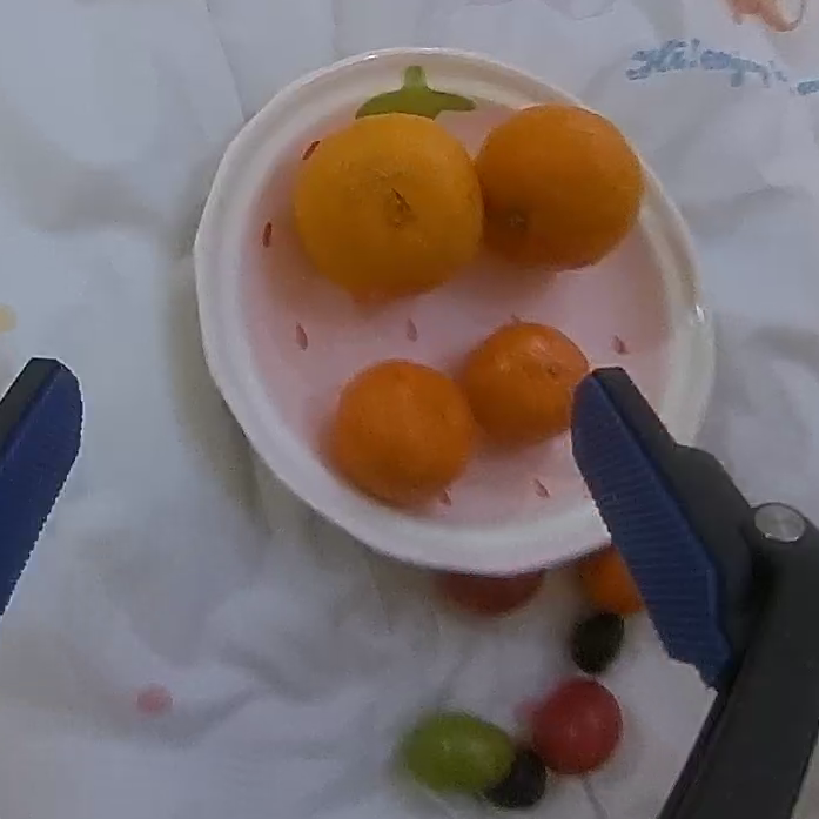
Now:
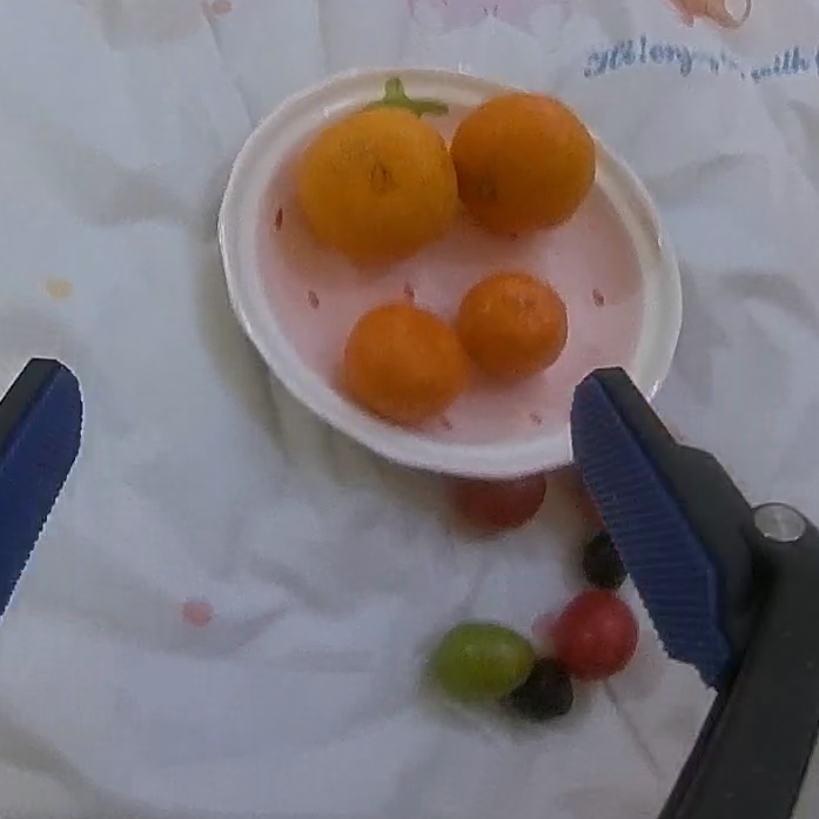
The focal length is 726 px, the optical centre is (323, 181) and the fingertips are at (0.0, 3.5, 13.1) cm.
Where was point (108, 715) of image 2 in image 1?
[53, 805]
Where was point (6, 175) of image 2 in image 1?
out of view
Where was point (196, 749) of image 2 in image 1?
out of view
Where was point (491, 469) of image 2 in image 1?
[487, 564]
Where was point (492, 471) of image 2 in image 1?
[488, 566]
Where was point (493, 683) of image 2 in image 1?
[467, 777]
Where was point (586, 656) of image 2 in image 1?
[565, 750]
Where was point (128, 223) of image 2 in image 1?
[88, 233]
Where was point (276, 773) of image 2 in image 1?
out of view
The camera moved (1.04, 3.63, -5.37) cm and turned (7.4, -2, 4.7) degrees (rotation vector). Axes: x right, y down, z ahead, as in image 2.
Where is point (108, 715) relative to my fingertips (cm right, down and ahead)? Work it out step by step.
Match in image 1: (53, 805)
Lens distortion: too large to triangulate
Depth ≈ 17.0 cm
Right of the camera ≈ -6.6 cm
Down from the camera ≈ 16.3 cm
From the fingertips = (right, down, depth) - fingertips = (-6.6, 16.3, 17.0) - (0.0, 3.5, 13.1) = (-6.6, 12.8, 3.9) cm
If I closed now, would that point be between the fingertips? no
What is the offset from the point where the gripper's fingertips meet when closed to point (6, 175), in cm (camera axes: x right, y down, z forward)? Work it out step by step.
Match in image 1: out of view, so can't triangulate
Depth ≈ 27.7 cm
Right of the camera ≈ -13.0 cm
Down from the camera ≈ -0.2 cm
From the fingertips = (right, down, depth) - fingertips = (-13.0, -0.2, 27.7) - (0.0, 3.5, 13.1) = (-13.0, -3.7, 14.6) cm
If I closed now, would that point be between the fingertips? no
